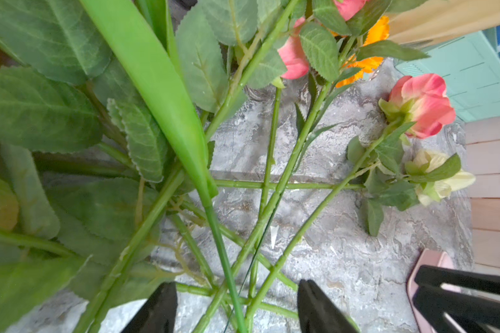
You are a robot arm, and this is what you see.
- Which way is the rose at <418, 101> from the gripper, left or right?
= right
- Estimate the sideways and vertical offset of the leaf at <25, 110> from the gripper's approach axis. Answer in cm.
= 8.3 left, then 6.8 up
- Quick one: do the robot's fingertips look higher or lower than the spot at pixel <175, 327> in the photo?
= higher
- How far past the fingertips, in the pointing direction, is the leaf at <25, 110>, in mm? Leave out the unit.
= 23
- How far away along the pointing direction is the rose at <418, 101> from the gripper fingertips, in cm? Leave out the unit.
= 21.3
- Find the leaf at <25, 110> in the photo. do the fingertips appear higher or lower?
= lower
